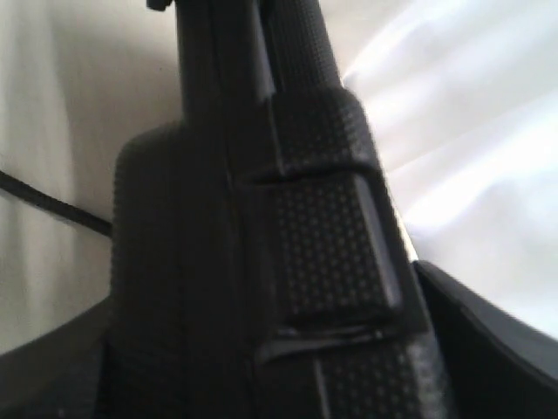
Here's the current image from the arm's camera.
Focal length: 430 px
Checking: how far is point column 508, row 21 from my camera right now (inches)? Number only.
16.6

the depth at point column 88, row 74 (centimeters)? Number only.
24.8

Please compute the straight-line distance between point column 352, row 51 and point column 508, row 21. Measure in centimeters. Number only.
17.3

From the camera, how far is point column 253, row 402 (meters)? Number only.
0.066

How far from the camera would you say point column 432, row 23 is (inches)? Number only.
18.4

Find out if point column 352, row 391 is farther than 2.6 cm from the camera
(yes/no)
yes

